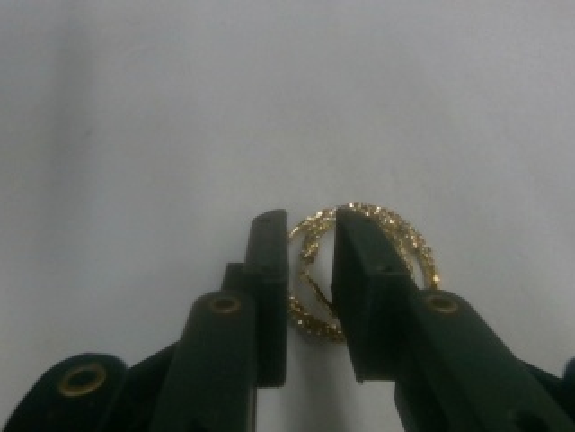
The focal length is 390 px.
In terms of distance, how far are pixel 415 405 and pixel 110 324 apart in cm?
8.4

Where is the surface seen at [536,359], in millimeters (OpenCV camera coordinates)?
(71, 41, 112)

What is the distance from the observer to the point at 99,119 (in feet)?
0.48

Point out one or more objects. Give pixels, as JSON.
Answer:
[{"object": "gold ring-shaped trinket", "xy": [398, 236]}]

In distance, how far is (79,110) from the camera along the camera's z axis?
148 millimetres

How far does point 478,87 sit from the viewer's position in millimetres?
169

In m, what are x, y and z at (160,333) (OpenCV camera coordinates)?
(-0.036, 0.033, 0.108)

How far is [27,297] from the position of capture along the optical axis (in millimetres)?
111

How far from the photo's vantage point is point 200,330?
61 mm

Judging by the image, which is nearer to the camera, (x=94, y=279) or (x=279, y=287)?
(x=279, y=287)

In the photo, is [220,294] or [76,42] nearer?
[220,294]

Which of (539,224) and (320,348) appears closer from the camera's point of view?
(320,348)

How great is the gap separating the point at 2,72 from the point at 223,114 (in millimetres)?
93

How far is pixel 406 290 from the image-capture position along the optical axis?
0.07 m

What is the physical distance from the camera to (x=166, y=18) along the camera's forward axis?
0.586 feet

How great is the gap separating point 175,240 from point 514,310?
106 mm

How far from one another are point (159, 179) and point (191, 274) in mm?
38

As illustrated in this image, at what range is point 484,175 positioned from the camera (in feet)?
0.47
